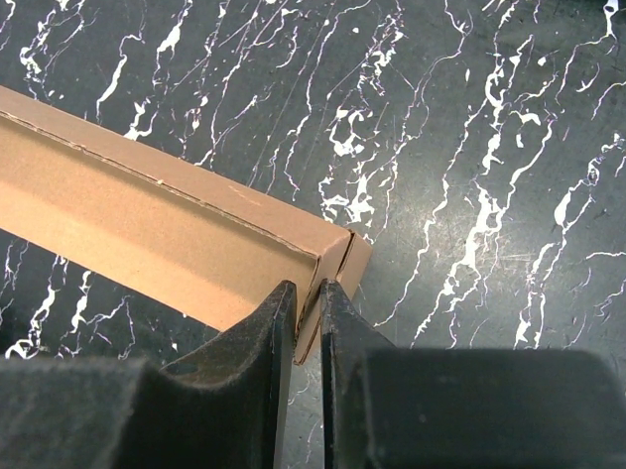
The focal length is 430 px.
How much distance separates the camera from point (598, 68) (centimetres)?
33.4
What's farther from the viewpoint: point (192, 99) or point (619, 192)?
point (192, 99)
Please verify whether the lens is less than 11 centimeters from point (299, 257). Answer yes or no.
No.
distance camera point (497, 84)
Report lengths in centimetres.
34.6
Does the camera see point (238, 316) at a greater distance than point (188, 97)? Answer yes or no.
No.
